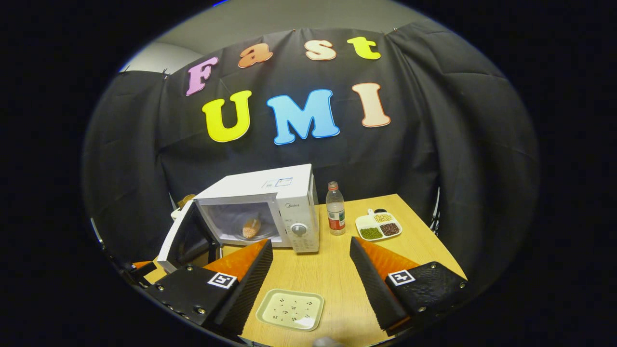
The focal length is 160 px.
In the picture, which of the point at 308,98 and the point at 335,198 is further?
the point at 308,98

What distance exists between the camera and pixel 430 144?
648 mm

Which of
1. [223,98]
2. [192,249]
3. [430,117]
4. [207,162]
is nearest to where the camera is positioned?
[192,249]

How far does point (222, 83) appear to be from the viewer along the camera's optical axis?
0.666 m

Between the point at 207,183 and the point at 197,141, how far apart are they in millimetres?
314

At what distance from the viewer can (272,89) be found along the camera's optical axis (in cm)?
69.3

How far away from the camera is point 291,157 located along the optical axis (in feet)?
2.625

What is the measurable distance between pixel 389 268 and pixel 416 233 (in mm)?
471

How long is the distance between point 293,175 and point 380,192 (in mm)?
555

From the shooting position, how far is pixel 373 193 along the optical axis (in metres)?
0.817

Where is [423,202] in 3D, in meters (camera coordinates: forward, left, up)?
(0.756, -0.709, -0.175)

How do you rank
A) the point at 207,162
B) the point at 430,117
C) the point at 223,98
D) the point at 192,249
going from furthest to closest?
the point at 207,162 > the point at 223,98 > the point at 430,117 > the point at 192,249

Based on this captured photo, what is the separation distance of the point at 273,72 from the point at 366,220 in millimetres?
960

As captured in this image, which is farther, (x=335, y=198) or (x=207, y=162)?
(x=207, y=162)

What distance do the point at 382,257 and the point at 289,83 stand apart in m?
0.888

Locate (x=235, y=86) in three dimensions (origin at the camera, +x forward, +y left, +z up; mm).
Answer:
(680, 437, 602)

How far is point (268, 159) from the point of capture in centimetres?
80.6

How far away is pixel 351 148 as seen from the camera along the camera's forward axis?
2.509 feet

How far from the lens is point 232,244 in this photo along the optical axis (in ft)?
1.573

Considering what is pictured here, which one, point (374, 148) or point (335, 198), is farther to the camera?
point (374, 148)

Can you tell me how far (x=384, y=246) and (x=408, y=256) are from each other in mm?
92

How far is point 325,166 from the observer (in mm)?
802

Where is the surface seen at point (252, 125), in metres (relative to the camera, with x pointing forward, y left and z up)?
(0.754, 0.312, 0.319)
